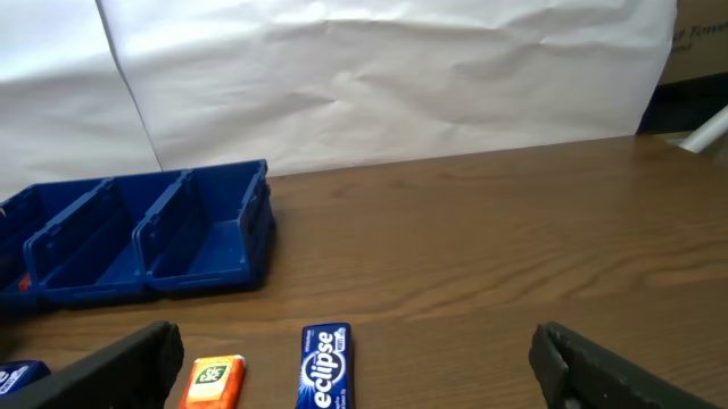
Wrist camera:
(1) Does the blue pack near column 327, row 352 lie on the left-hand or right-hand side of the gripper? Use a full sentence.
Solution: Aligning the TCP with the blue pack near column 327, row 352 requires a shift to the left.
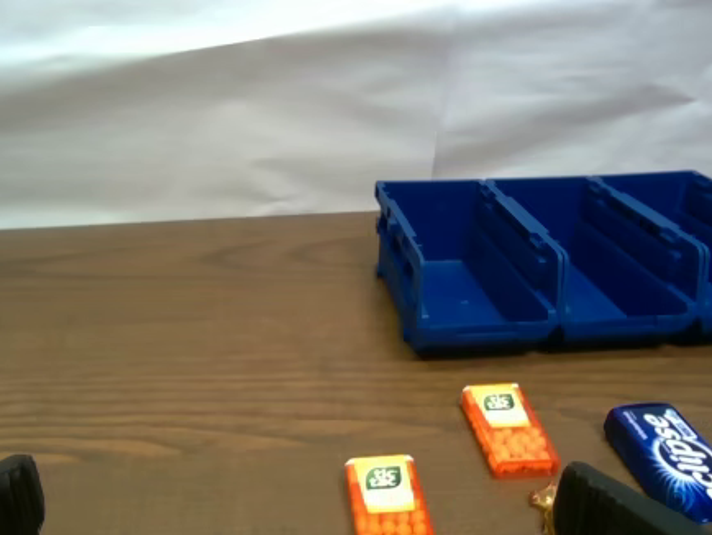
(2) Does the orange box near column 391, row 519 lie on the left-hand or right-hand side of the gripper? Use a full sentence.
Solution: Aligning the TCP with the orange box near column 391, row 519 requires a shift to the right.
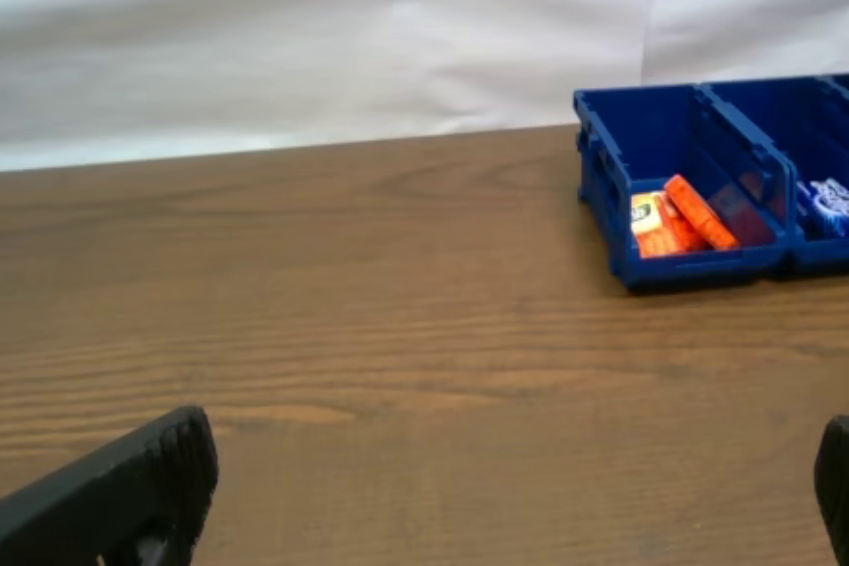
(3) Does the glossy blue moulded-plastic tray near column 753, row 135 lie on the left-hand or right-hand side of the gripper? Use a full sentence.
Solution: Aligning the TCP with the glossy blue moulded-plastic tray near column 753, row 135 requires a shift to the right.
